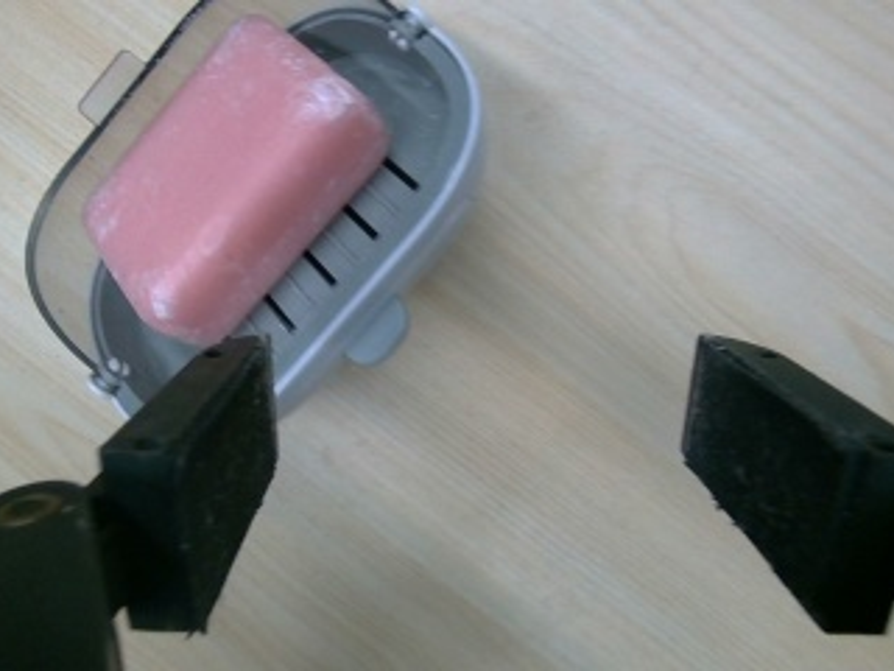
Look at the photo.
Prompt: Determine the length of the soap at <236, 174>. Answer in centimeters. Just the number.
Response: 7.5

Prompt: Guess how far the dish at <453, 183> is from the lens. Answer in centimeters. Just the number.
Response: 15.7

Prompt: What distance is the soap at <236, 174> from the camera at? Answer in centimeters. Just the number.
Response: 14.5

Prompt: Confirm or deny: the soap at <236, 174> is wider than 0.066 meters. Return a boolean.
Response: false

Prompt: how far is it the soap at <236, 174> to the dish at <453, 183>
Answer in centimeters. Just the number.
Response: 5.4

